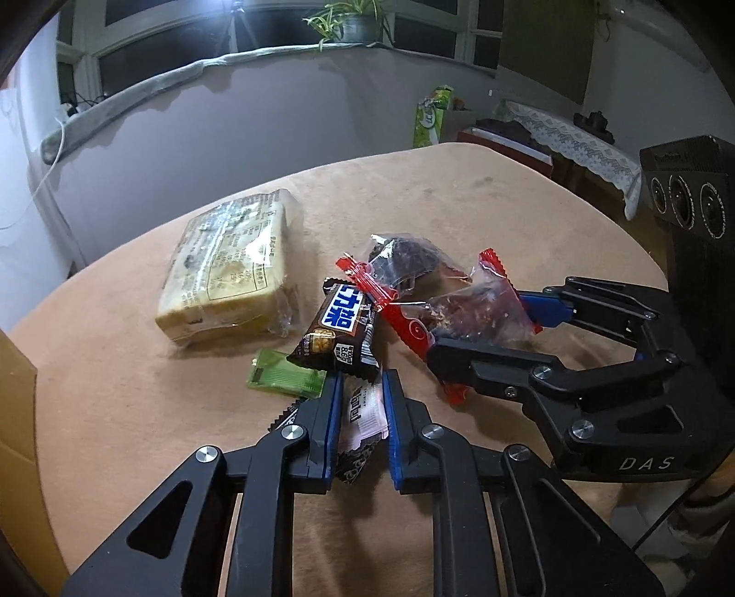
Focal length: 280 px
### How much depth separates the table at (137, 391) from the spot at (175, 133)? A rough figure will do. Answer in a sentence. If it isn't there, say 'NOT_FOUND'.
The extra depth of the spot at (175, 133) over the table at (137, 391) is 32 centimetres.

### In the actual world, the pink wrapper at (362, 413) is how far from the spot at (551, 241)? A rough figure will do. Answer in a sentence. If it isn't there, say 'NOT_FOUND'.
The direct distance between the pink wrapper at (362, 413) and the spot at (551, 241) works out to 24 centimetres.

